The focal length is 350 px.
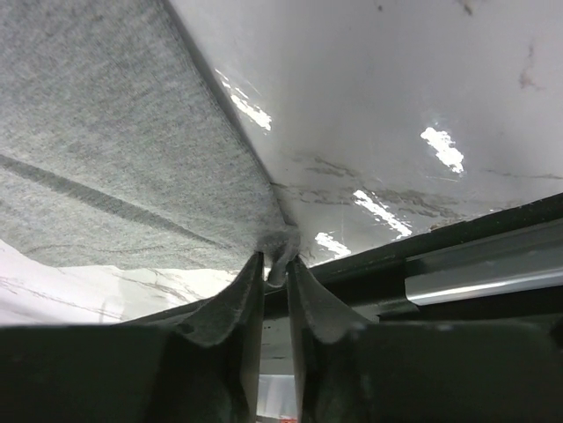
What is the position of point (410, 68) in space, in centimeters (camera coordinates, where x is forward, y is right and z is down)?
(6.9, 2.6, -2.9)

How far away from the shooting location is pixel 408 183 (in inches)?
3.77

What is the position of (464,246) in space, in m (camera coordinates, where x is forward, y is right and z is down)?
(0.142, 0.077, 0.014)

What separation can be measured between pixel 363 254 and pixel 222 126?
102 mm

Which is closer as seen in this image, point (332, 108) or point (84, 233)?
point (332, 108)

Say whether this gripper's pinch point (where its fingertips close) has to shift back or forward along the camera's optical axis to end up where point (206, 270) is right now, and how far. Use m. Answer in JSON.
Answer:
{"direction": "forward", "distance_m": 0.032}

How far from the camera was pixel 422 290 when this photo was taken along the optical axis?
14.8 cm

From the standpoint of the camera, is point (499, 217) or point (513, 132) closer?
point (513, 132)

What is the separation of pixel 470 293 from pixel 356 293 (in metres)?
0.054

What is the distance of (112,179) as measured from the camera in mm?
120

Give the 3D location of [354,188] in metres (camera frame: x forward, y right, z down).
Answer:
(0.102, 0.022, -0.007)

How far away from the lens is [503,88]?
6.8cm

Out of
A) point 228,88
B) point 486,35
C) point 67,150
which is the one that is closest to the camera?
point 486,35

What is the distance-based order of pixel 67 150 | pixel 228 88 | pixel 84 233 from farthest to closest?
1. pixel 84 233
2. pixel 67 150
3. pixel 228 88

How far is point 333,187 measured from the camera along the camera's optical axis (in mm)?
104

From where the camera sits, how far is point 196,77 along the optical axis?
79 millimetres

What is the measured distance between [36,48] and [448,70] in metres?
0.093

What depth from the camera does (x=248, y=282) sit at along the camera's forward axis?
10.7cm

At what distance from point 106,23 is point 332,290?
154 millimetres

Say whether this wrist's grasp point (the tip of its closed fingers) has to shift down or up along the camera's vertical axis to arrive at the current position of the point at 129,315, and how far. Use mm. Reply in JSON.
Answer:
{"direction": "down", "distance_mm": 71}

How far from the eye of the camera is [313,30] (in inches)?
2.61

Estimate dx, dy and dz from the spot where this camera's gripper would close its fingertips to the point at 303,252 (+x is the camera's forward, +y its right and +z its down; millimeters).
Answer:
(-7, 12, -4)

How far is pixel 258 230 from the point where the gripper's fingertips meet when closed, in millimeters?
25

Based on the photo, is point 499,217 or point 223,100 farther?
point 499,217

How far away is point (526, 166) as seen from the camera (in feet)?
0.270

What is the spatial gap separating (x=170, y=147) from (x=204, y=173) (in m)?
0.013

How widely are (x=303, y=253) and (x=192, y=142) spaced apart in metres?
0.068
